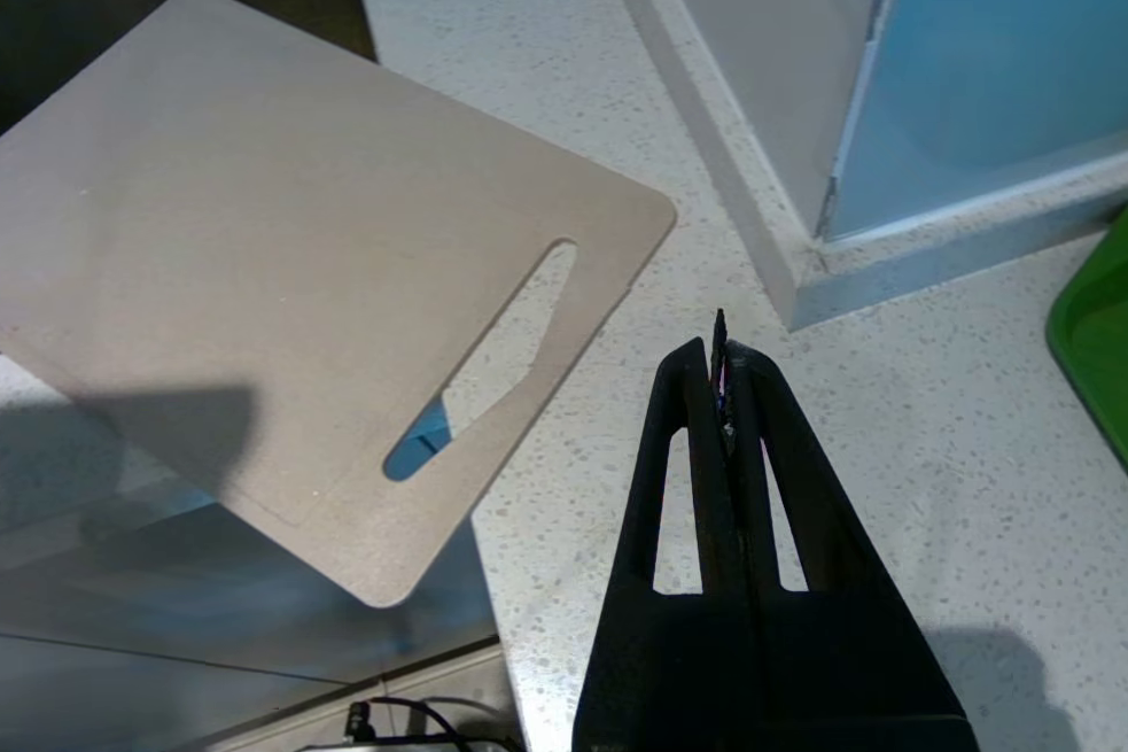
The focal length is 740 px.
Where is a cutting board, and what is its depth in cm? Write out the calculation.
Location: (256, 261)
Opposite edges: (137, 445), (392, 73)
Apparent size = √((392 − 137)² + (445 − 73)²) = 451 px
Real size ≈ 24.7 cm
Depth = focal length × real size ÷ apparent size = 740 × 24.7 ÷ 451 = 40.5 cm
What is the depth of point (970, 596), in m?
0.306
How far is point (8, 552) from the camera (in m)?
0.355
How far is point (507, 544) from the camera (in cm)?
32.7
